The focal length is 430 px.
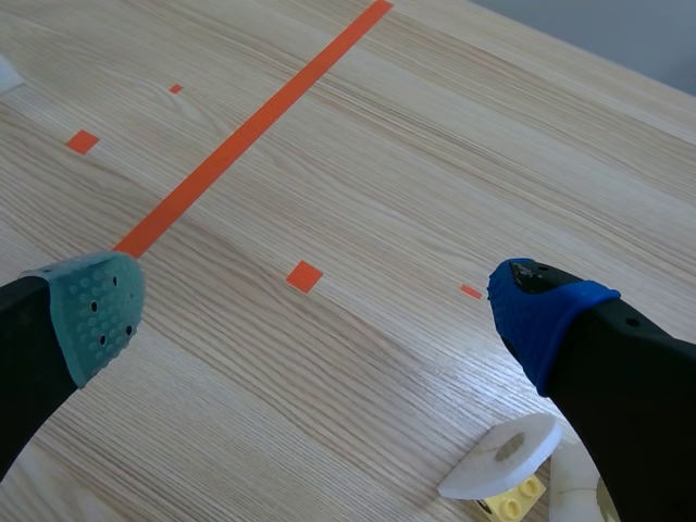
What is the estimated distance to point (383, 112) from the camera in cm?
38.5

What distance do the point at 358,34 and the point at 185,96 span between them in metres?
0.187

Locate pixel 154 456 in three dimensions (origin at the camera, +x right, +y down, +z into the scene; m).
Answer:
(-0.116, 0.115, 0.244)

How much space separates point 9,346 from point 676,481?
0.376ft

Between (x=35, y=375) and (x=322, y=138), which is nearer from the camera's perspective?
(x=35, y=375)

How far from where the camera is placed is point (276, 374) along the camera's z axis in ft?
0.891

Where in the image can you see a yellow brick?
(513, 497)

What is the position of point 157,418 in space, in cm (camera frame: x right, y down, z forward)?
(-11.9, 9.6, 25.3)

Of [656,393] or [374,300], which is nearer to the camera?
[656,393]

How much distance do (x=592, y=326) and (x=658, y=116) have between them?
17.57 inches

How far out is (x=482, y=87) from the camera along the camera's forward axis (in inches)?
16.27

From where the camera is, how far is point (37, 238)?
299 millimetres

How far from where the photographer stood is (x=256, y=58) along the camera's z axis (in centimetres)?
40.4

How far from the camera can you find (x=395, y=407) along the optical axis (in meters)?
0.269

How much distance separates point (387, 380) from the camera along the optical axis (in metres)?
0.276

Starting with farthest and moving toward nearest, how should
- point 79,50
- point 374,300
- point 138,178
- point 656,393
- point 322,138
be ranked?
1. point 79,50
2. point 322,138
3. point 138,178
4. point 374,300
5. point 656,393

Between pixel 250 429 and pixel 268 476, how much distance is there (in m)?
0.029

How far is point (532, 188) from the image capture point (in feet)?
1.180
